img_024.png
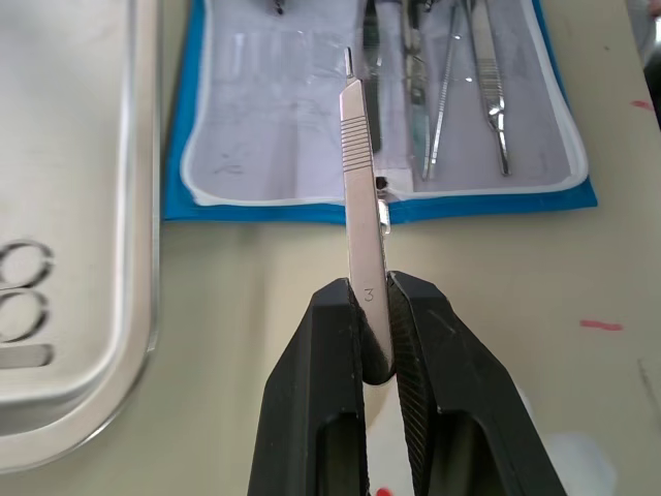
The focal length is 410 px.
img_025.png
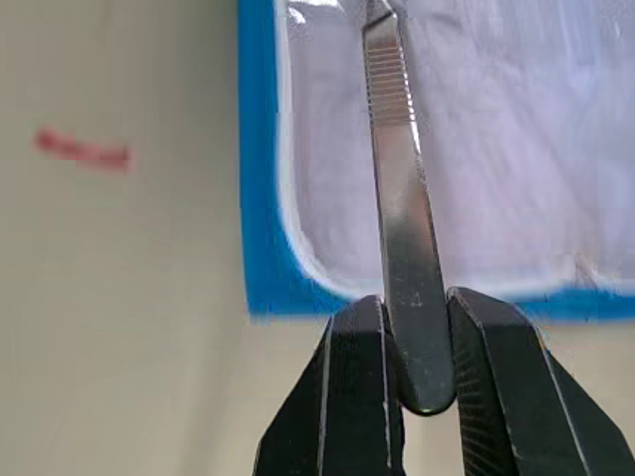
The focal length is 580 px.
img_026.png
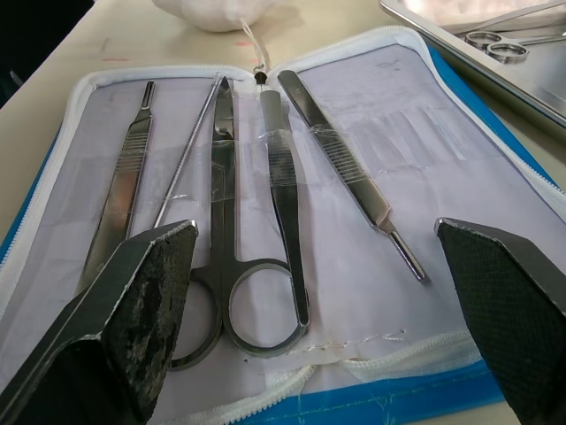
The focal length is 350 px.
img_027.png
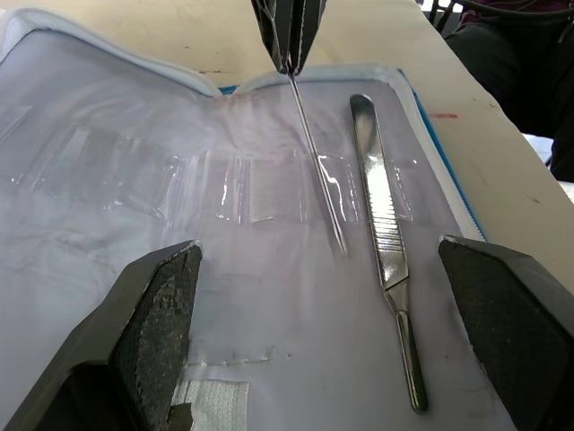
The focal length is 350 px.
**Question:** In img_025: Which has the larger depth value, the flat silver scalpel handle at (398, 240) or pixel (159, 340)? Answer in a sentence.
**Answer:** That would be pixel (159, 340).

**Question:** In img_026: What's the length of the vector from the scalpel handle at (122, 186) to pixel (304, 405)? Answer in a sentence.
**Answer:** The distance is about 9.2 cm.

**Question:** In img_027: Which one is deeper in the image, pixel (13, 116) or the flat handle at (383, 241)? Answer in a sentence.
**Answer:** It would be pixel (13, 116).

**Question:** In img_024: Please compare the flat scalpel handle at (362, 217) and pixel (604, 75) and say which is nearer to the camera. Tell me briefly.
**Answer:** Going with the flat scalpel handle at (362, 217).

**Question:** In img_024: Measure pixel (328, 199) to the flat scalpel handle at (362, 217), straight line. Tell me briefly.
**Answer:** ~6.5 cm

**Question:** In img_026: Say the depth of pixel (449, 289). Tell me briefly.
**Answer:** Close to 9.2 cm.

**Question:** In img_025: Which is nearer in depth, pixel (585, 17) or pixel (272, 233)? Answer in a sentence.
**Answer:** Pixel (272, 233) is the nearer one.

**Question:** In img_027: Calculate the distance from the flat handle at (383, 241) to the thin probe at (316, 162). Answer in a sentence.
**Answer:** It's about 3.9 cm.

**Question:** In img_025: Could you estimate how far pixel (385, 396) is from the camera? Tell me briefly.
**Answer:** 6.7 cm from the camera.

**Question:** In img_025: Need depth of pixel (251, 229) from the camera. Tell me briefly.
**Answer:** 13.4 cm.

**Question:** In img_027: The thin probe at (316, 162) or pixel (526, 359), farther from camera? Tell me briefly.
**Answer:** The thin probe at (316, 162).

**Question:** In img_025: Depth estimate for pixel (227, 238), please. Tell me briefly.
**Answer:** Close to 13.5 cm.

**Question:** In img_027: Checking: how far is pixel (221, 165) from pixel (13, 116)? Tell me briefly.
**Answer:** ~7.9 cm

